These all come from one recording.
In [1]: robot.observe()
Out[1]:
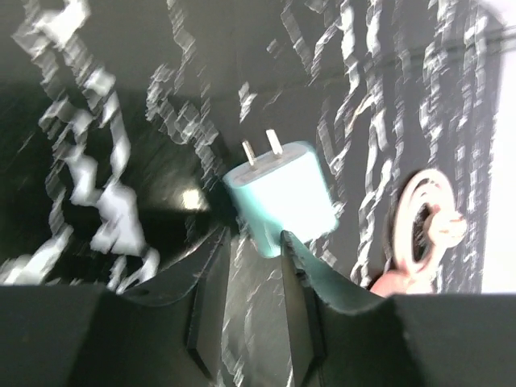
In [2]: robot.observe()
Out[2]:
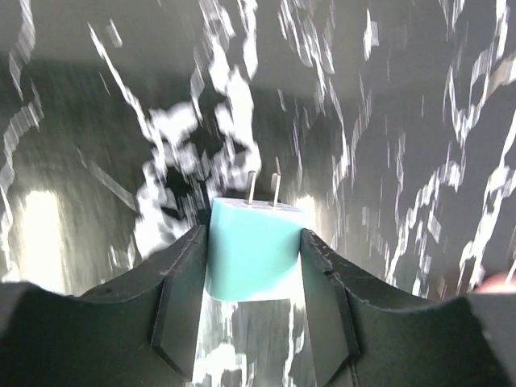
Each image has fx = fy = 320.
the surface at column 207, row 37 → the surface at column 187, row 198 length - 74mm
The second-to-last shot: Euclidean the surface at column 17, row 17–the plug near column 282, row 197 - 115mm
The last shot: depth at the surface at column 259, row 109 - 156mm
